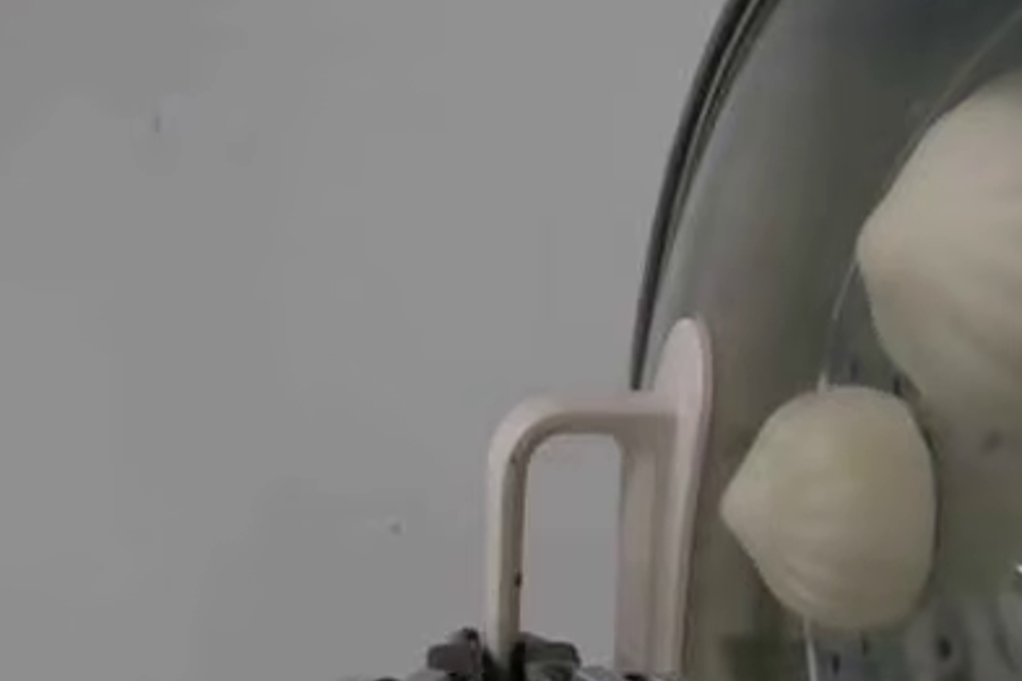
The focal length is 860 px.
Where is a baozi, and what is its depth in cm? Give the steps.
Pixel: (825, 508)
Endpoints: (829, 391), (829, 625)
Size in the image = 625 − 391 = 234 px
Actual size ≈ 7.2 cm
Distance = focal length × actual size ÷ size in the image = 860 × 7.2 ÷ 234 = 26.5 cm
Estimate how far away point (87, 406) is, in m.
0.496
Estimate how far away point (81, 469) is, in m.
0.506
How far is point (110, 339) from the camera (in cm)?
48.5
